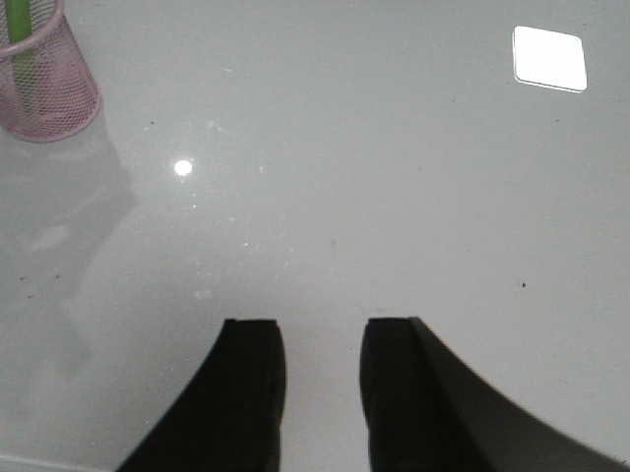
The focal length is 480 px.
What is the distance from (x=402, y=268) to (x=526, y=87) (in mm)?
233

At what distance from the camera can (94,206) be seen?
1.222 ft

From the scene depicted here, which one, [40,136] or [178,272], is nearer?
[178,272]

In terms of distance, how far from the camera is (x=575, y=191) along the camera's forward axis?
0.42 metres

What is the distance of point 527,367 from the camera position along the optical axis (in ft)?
1.15

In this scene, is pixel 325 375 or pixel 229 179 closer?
pixel 325 375

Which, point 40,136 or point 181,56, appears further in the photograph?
point 181,56

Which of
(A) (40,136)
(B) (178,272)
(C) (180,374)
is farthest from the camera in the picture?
(A) (40,136)

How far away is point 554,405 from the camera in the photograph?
1.115 feet

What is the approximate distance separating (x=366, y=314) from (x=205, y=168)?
17.4 centimetres

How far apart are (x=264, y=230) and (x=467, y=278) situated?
0.16m

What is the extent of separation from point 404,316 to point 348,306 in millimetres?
41

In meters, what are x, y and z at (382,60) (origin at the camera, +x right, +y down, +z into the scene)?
(0.067, -0.157, 0.464)

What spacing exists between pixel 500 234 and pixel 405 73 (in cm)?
17.7

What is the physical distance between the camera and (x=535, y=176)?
42.2 cm

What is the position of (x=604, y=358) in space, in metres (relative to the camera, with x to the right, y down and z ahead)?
(0.214, 0.098, 0.358)

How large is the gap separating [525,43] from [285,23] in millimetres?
241

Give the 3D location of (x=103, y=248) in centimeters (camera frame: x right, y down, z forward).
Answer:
(-15.3, 1.7, 35.9)

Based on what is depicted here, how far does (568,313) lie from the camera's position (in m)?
0.37

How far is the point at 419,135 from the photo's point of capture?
43.0cm

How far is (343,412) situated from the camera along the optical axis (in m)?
0.33

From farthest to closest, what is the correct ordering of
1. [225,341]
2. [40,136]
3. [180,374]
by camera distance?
1. [40,136]
2. [180,374]
3. [225,341]

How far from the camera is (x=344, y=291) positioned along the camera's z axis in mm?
361
